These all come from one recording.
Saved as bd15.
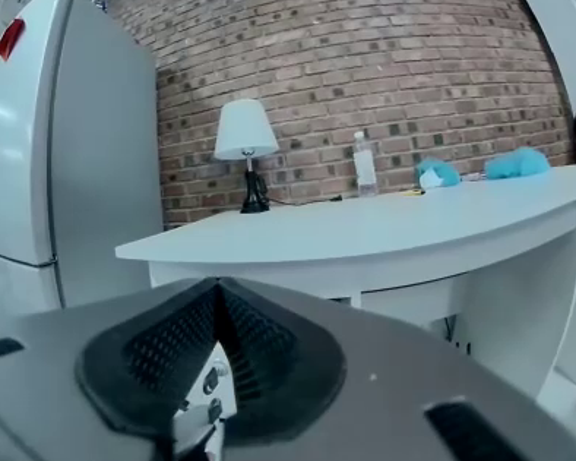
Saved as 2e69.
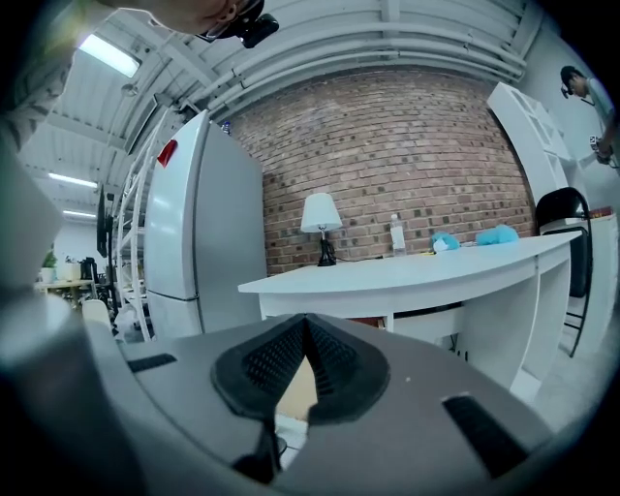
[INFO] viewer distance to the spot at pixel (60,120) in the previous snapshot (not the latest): 0.30 m
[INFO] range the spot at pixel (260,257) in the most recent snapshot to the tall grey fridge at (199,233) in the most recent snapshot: 0.41 m
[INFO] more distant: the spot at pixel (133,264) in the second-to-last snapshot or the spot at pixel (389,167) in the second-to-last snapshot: The spot at pixel (389,167) in the second-to-last snapshot
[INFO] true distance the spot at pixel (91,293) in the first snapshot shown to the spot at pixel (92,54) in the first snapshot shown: 0.70 m
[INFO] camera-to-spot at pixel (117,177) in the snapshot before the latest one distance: 0.53 m
